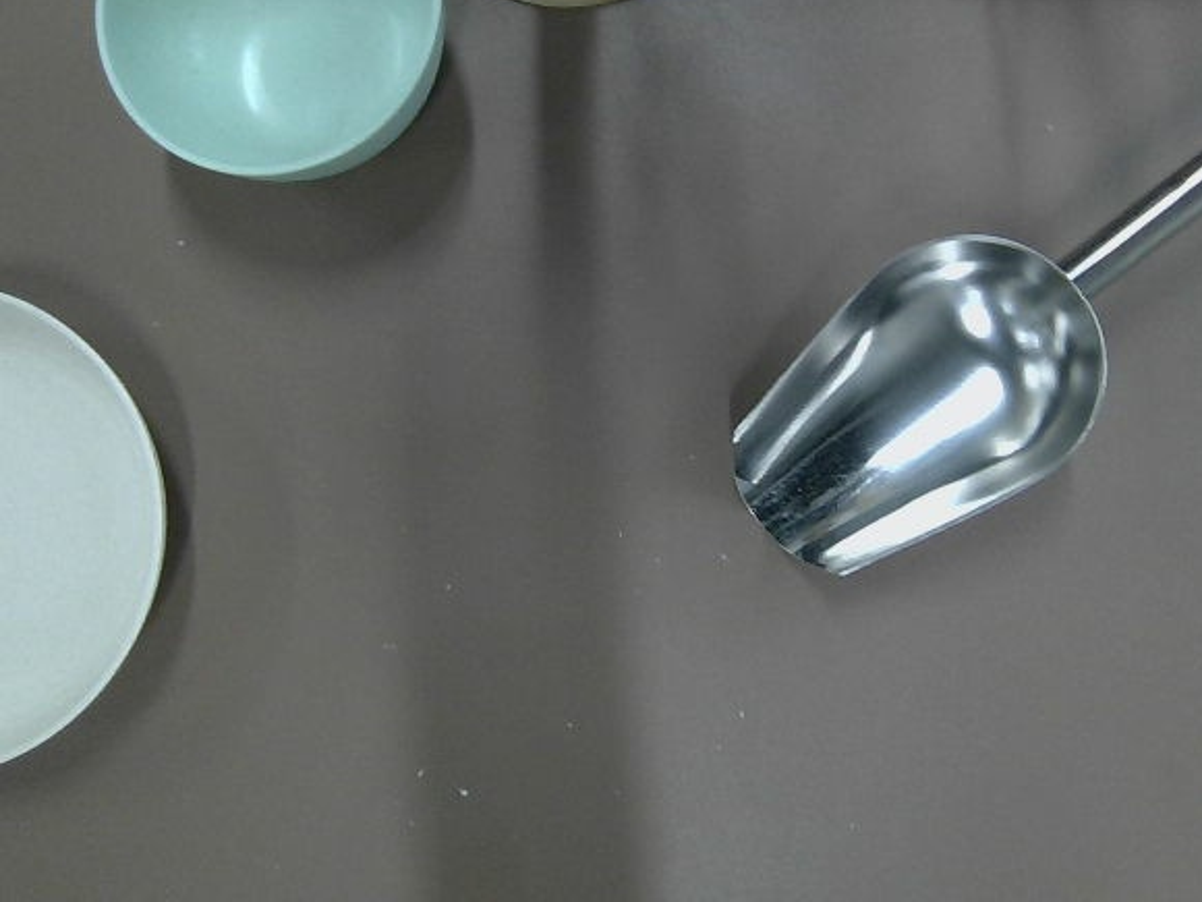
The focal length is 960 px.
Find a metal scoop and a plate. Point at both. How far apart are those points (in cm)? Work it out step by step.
Metal scoop: at (933, 426), depth ≈ 36.8 cm
Plate: at (54, 529), depth ≈ 40.8 cm
Offset across the image ≈ 36.6 cm
Depth offset = 40.8 − 36.8 = 4.0 cm
Straight-line distance = √(offset across the image² + depth offset²) = √(36.6² + 4.0²) = 36.8 cm
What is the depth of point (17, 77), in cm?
42.6
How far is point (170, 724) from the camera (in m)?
0.400
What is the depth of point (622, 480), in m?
0.399
